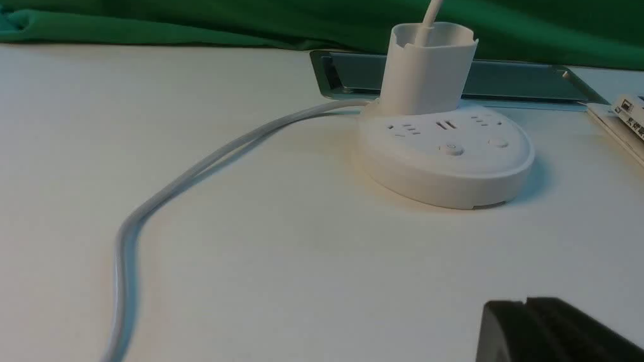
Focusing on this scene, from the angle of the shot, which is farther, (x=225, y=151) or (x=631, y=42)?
(x=631, y=42)

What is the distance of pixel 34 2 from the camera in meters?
0.55

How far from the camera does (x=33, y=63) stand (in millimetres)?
513

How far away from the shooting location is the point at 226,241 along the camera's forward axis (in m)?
0.34

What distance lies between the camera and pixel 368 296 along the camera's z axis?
12.53 inches

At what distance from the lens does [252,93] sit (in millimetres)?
516

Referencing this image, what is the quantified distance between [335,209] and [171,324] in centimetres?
14.0

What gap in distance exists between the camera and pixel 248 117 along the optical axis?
0.48 m

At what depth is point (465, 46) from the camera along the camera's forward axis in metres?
0.41

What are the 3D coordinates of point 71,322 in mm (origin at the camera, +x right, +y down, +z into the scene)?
(-123, 69, 278)

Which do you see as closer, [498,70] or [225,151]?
[225,151]

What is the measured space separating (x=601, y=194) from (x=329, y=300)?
24.9 centimetres

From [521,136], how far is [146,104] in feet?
0.98

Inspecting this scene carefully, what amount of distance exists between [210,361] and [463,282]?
0.15m

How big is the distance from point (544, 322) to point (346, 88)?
17.92 inches

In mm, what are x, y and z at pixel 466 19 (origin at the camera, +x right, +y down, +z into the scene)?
(153, -171, 620)

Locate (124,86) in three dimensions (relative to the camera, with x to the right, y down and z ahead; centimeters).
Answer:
(-17.2, -8.2, 49.9)

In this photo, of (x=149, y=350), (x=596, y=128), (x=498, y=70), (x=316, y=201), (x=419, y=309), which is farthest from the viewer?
(x=498, y=70)

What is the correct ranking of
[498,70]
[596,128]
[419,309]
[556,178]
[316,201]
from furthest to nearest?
[498,70] > [596,128] > [556,178] > [316,201] > [419,309]

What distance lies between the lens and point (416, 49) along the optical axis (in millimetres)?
405

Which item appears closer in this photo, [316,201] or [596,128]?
[316,201]

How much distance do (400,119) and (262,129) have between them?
0.11 meters

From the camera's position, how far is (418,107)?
0.43 meters
